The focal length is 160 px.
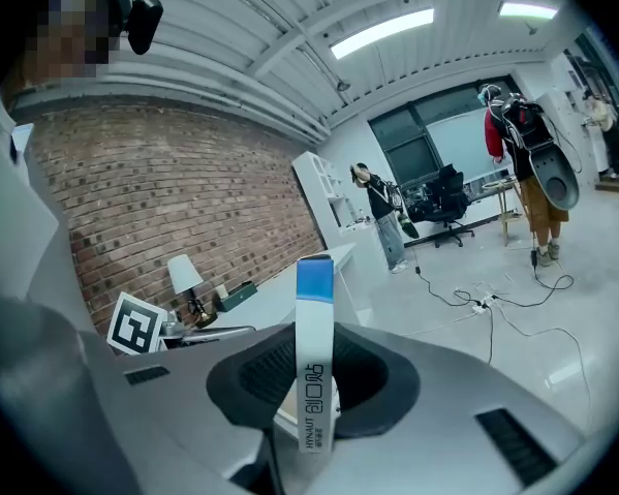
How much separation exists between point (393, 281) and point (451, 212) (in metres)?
1.588

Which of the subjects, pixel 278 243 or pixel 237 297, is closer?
pixel 237 297

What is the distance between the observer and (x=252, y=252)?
4.179ft

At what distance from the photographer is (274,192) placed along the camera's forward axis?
169.9 centimetres

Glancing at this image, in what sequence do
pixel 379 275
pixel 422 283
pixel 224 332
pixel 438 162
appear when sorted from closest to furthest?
pixel 224 332
pixel 422 283
pixel 379 275
pixel 438 162

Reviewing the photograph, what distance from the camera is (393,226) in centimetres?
199.6

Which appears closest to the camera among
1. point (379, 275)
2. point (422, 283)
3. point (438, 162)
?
point (422, 283)

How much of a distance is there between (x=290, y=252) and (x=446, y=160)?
3.523 meters

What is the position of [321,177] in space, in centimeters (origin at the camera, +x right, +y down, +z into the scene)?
(17.0, -97.9, 204.0)

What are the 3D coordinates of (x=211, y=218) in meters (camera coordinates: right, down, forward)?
(-0.736, -0.212, 1.047)

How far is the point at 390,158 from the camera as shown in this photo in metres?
2.819

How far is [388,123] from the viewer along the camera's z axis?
2.573 m

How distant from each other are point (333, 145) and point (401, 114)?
168.8cm

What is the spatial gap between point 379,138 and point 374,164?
0.723 metres

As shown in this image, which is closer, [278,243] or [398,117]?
[278,243]

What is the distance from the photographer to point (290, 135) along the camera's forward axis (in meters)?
2.456

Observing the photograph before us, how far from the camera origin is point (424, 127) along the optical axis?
225.6cm

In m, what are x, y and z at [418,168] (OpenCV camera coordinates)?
(2.266, -1.635, 2.624)

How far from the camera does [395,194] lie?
1.935 m

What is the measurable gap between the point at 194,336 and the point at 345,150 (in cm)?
363.1

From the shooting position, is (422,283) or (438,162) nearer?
(422,283)

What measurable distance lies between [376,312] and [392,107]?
3.922 meters

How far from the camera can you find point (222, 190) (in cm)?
117.2
